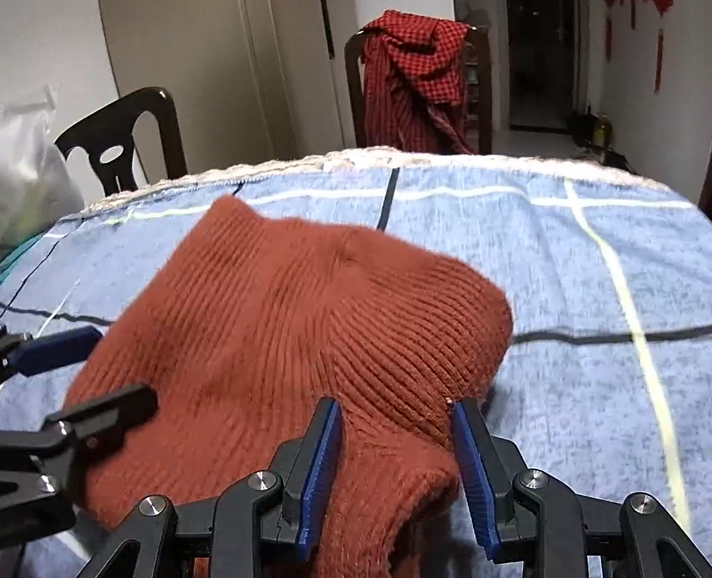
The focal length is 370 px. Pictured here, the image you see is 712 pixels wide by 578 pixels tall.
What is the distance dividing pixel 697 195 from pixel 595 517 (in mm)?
2366

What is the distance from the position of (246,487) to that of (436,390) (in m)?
0.071

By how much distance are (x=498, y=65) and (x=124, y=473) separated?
3.263 metres

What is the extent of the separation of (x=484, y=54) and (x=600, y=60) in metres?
2.423

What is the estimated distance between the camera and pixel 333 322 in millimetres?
156

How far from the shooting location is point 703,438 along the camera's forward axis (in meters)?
0.104

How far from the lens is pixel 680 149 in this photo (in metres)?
1.426

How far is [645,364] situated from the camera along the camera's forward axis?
14.4 centimetres

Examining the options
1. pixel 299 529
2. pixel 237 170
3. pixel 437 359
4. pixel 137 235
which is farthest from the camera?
pixel 237 170

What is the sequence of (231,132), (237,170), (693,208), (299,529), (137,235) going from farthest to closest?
(231,132) > (237,170) > (137,235) > (693,208) > (299,529)

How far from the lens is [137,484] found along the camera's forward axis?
102 mm

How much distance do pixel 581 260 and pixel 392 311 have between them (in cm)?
14.6

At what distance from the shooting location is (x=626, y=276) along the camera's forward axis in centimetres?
18.9

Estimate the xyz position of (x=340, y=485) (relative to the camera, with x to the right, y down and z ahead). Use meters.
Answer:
(-0.005, 0.055, 0.095)

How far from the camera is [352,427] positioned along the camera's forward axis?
0.392ft

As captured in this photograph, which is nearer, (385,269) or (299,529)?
(299,529)

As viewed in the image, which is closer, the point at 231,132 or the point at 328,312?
the point at 328,312

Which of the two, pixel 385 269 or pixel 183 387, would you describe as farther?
pixel 385 269

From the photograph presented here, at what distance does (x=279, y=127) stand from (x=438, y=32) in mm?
495

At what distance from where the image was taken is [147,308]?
167 mm

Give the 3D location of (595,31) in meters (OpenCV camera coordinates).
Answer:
(1.845, -2.161, 2.025)

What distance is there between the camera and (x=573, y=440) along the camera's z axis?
0.422 feet

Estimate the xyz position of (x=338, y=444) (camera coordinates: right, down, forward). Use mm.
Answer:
(-6, 47, 108)
